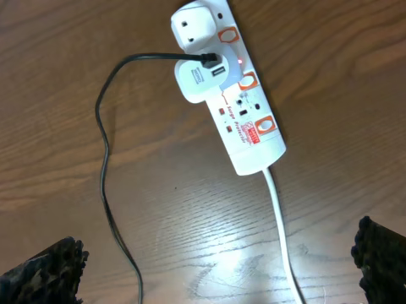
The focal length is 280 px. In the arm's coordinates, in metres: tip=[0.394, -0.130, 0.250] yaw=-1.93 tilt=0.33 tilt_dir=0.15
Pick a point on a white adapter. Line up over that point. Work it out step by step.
White adapter: at (196, 78)
Going straight down, the gripper lands at: (241, 153)
Gap right in the image: about -0.045 m
Gap up in the image: about 0.082 m
Image right, in the arm's axes = (cos(yaw), sin(yaw)) = (cos(-1.93), sin(-1.93)) = (-0.352, -0.936)
Image up, in the arm's axes = (-sin(yaw), cos(yaw)) = (0.936, -0.352)
Move = gap right * image right + gap up * image up = -0.045 * (-0.352, -0.936) + 0.082 * (0.936, -0.352) = (0.093, 0.013) m
New position = tip + move = (0.394, -0.130) + (0.093, 0.013) = (0.487, -0.117) m
Length of the move = sqrt(0.093^2 + 0.013^2) = 0.094 m
Lined up already (within 0.02 m)? 0.094 >= 0.02, so no
